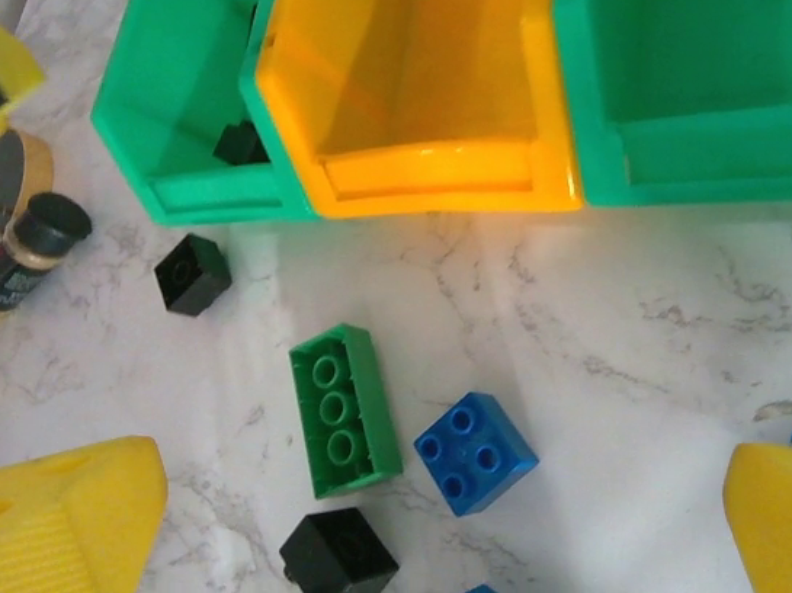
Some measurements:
Asked to hand over the left-hand one of the two as seen in the picture, which would you give, the lone black brick at (340, 551) or the square blue brick at (475, 454)?
Answer:
The lone black brick
Going sideways from the right border of the picture to the long green brick at (345, 410), would the path cross the square blue brick at (475, 454)'s horizontal position?
Answer:
Yes
Which gripper side, right or left, should face away from the long green brick at (345, 410) for a sideways push, as the camera sees it?
Answer:
Right
